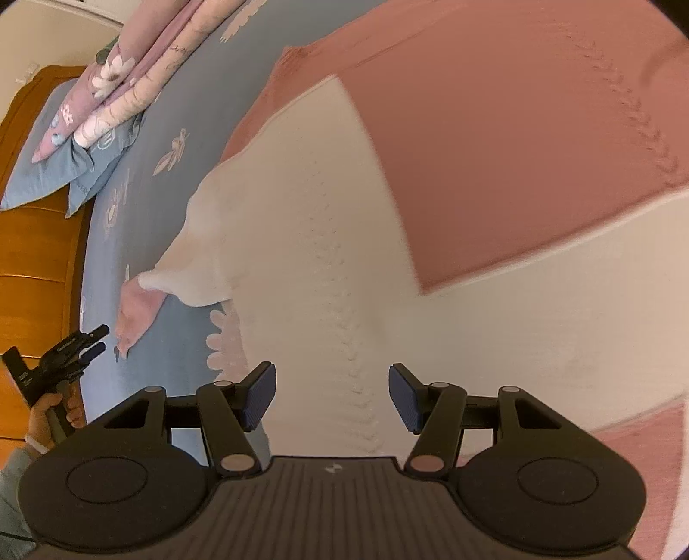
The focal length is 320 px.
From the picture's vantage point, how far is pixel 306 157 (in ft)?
0.798

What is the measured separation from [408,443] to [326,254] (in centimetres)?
13.6

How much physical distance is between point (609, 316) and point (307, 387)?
19.8cm

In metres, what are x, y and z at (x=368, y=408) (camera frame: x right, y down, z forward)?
(0.022, 0.071, 0.194)

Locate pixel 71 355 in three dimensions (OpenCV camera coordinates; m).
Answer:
(-0.378, 0.085, 0.342)

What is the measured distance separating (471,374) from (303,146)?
0.214 meters

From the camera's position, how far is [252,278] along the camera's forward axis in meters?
0.266

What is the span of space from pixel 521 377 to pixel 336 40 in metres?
0.320

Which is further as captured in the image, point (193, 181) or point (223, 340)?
point (193, 181)

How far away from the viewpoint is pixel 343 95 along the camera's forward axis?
22.6cm

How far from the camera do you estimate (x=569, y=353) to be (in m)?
0.127

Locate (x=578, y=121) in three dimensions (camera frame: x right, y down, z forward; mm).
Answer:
(142, -102, 123)

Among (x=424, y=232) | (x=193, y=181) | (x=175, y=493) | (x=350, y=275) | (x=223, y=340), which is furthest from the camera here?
(x=193, y=181)

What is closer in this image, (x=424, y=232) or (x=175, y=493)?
(x=175, y=493)

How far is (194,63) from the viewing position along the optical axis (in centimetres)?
51.9

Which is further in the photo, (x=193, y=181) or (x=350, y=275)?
(x=193, y=181)

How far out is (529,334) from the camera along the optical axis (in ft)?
0.465

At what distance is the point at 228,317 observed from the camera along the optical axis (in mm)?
296

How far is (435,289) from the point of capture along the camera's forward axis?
6.89 inches

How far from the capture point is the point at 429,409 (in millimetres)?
95

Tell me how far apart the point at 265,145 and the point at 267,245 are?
103 mm

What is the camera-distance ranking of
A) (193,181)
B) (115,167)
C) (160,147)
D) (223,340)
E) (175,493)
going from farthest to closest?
(115,167) → (160,147) → (193,181) → (223,340) → (175,493)

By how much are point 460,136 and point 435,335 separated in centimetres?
12.3
